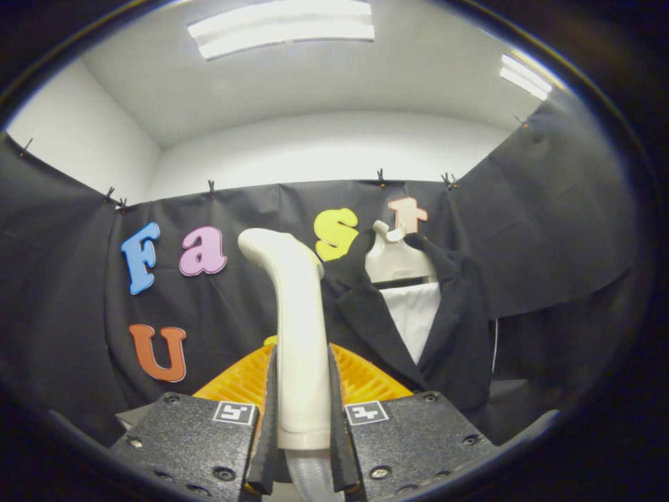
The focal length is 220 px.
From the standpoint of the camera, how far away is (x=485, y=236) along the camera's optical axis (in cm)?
81.1

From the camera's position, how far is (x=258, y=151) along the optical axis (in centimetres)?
110.7

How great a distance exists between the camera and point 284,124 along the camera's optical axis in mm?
1232

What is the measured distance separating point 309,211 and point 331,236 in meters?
0.156

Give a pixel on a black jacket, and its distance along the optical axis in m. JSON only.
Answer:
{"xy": [453, 328], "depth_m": 0.313}

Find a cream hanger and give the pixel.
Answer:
[397, 258]

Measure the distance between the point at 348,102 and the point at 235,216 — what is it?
4.326ft

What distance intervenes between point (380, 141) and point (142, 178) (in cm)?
156.4

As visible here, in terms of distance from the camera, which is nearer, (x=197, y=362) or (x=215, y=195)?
(x=197, y=362)

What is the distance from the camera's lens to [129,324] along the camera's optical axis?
616 mm

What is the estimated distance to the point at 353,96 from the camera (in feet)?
4.179

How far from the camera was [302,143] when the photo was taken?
1.140 m

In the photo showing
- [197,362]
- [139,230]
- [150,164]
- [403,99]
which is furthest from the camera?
[403,99]

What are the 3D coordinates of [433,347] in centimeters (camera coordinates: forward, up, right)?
(30.8, -17.6, 16.6)

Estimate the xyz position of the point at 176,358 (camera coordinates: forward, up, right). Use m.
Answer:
(0.617, -0.493, -0.602)

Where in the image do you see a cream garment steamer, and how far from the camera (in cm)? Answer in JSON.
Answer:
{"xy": [295, 328], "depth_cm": 11.8}

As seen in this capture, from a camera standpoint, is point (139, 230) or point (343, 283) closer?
point (343, 283)

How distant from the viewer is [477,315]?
1.082 ft

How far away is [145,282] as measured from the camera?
0.694m

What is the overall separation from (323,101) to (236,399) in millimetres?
1802

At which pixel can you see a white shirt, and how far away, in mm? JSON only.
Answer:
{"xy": [413, 316], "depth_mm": 342}

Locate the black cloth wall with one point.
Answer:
[63, 279]
